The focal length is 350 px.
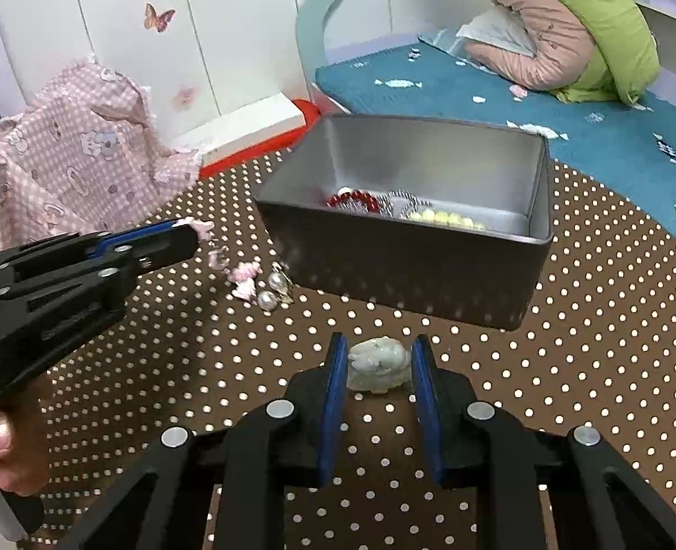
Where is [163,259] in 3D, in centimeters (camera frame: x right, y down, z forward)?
(-8.6, -0.7, 15.7)

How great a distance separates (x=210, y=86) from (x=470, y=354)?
4.549 feet

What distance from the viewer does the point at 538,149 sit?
0.170m

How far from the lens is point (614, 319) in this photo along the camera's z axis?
0.154 metres

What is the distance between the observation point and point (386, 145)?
0.724 ft

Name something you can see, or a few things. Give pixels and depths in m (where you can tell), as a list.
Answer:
- pale green carved pendant (379, 363): 0.128 m
- yellow bead bracelet (444, 218)
- red bead bracelet (357, 196)
- grey metal box (413, 273): 0.165 m

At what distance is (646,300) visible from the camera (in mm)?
153

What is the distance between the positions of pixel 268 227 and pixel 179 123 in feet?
4.360

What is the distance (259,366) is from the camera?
0.188 metres

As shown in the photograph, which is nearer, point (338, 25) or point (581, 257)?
point (581, 257)

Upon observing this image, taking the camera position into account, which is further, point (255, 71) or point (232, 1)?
point (255, 71)

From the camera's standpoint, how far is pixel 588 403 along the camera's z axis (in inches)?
5.21

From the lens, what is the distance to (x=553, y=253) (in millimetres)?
192

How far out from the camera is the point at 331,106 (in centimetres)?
115.7

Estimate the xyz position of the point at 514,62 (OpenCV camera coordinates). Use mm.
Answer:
(574, -711, 905)

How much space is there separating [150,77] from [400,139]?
1300 millimetres

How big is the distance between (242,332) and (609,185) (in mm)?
794

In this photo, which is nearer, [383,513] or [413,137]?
[383,513]
